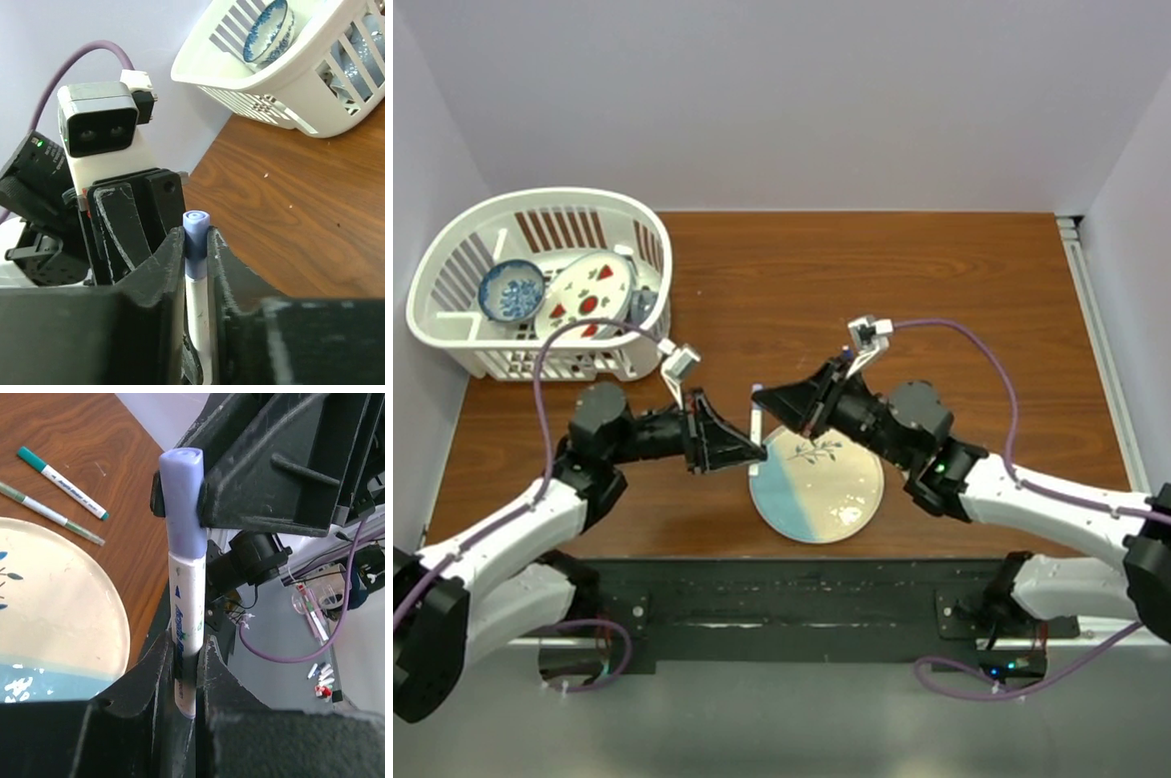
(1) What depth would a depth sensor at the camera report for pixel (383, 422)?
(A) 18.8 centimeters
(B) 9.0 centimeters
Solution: A
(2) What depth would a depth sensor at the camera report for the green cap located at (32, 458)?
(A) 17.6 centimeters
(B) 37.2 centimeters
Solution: B
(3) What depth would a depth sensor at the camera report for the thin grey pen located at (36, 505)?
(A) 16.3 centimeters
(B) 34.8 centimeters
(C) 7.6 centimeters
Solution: B
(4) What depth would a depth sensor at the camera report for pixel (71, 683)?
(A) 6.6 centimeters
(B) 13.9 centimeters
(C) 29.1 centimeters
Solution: C
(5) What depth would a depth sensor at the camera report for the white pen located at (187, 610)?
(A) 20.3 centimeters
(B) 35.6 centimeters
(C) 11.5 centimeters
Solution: C
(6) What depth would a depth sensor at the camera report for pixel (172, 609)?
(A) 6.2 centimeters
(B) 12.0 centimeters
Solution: B
